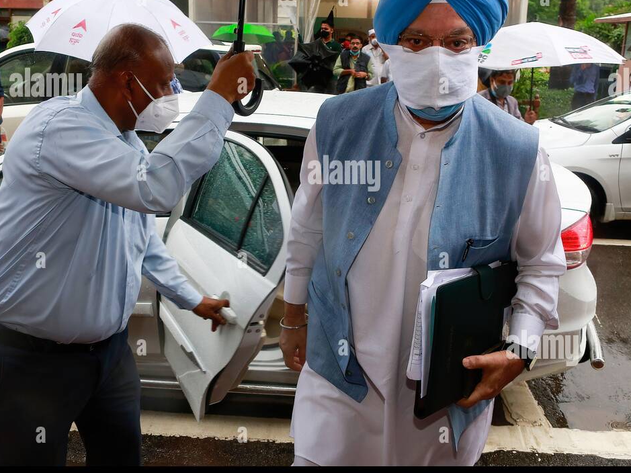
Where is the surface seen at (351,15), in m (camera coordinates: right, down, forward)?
(1.28, -7.77, 22.50)

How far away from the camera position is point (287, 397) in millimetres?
3475

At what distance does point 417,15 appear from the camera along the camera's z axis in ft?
5.57

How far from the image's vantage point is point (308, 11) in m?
11.2

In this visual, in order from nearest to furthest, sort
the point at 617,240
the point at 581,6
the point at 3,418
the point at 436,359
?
the point at 436,359 < the point at 3,418 < the point at 617,240 < the point at 581,6

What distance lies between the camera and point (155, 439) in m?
3.46

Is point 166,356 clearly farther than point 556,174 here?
No

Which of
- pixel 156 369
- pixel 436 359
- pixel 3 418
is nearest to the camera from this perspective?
pixel 436 359

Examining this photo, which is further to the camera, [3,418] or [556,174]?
[556,174]

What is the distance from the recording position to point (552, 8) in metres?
41.3

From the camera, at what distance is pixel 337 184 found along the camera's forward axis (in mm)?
1748

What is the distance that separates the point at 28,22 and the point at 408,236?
465 cm

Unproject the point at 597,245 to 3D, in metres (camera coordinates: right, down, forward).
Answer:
(2.89, 0.09, 6.54)

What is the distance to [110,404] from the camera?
2.17 meters

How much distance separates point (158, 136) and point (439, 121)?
2145 millimetres

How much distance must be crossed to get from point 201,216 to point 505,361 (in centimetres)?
186

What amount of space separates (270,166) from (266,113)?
2.29ft

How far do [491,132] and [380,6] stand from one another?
469 mm

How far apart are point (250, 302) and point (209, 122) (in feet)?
3.21

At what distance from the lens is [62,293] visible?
6.23ft

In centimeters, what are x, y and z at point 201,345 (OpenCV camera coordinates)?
(-46, 44, 271)

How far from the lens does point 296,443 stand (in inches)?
74.4
